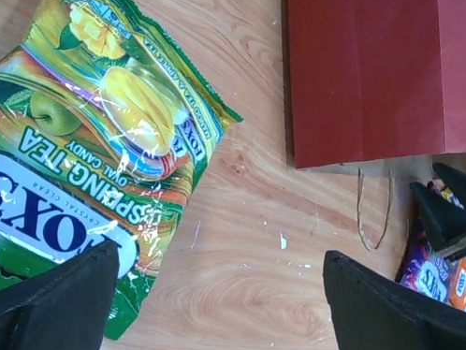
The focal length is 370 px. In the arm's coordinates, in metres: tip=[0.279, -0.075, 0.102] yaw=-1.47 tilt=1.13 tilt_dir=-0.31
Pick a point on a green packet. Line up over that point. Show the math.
Green packet: at (80, 143)
Going straight down, the gripper lands at: (135, 248)
Gap right in the image ≈ -0.036 m
Gap up in the image ≈ 0.052 m
Image right, in the arm's axes = (cos(yaw), sin(yaw)) = (cos(-1.47), sin(-1.47)) = (0.101, -0.995)
Image up, in the arm's axes = (-sin(yaw), cos(yaw)) = (0.995, 0.101)
Move = gap right × image right + gap up × image up = -0.036 × (0.101, -0.995) + 0.052 × (0.995, 0.101) = (0.048, 0.041) m
Goal = tip + move = (0.279, -0.075) + (0.048, 0.041) = (0.327, -0.034) m
Distance to move = √(0.048² + 0.041²) = 0.063 m
Lined up already (within 0.02 m)? 0.063 ≥ 0.02, so no
